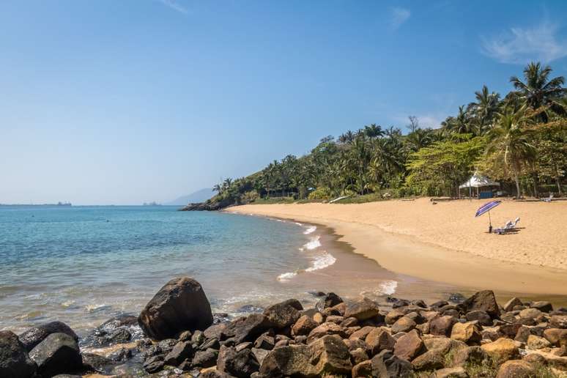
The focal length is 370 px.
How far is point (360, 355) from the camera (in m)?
6.336
